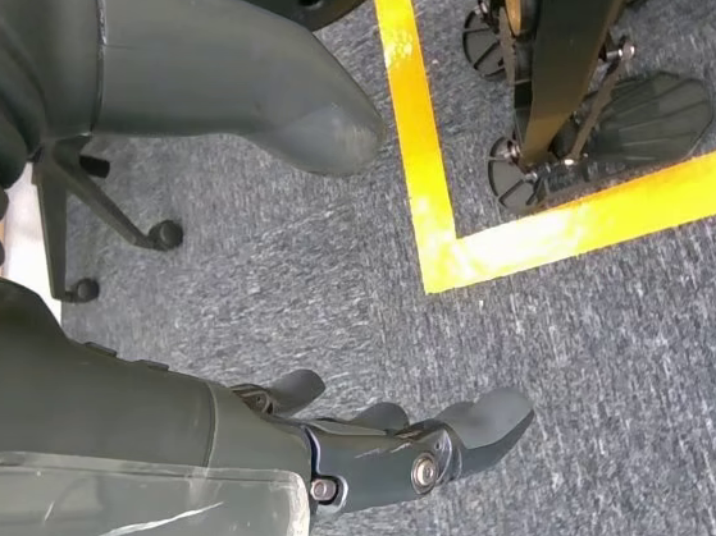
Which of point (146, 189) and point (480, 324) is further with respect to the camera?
point (146, 189)

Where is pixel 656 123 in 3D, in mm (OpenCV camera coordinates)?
(311, -151, 560)

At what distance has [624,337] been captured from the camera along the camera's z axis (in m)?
0.57

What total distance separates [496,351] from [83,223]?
3.876 ft

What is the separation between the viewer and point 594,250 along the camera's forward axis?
1.979 ft

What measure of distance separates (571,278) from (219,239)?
67.2 cm

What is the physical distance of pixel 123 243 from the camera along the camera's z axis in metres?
1.29

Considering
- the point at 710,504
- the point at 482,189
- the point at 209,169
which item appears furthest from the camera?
the point at 209,169

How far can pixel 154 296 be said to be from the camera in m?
1.19

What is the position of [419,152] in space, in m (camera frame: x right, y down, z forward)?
(0.087, -0.162, 0.773)

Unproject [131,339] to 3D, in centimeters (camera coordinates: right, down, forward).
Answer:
(-49.9, 15.9, 123.5)

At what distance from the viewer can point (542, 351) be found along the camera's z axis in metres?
0.63

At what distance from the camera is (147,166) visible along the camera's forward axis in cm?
125.5

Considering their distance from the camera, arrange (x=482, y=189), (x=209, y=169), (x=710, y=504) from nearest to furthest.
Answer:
1. (x=710, y=504)
2. (x=482, y=189)
3. (x=209, y=169)

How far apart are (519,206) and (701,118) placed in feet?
0.68

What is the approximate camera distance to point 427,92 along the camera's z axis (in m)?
0.77

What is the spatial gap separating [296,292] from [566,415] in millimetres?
468

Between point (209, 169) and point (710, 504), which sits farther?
point (209, 169)

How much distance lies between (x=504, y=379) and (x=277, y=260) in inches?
17.59

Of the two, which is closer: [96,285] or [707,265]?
[707,265]

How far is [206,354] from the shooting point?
1054 mm

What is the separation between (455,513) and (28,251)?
1271mm

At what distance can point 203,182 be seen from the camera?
1.11 metres
